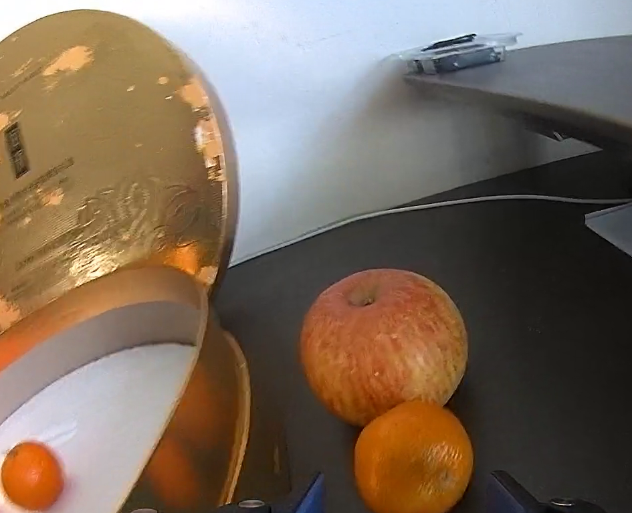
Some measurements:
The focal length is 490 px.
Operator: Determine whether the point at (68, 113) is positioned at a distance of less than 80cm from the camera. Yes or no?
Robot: yes
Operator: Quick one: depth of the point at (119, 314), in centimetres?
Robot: 36.3cm
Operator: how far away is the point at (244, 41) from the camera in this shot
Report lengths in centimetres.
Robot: 42.7cm
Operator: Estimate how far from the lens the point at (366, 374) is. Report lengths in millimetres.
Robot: 197mm
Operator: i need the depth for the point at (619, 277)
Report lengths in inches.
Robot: 10.4in
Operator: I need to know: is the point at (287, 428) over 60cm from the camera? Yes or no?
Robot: no
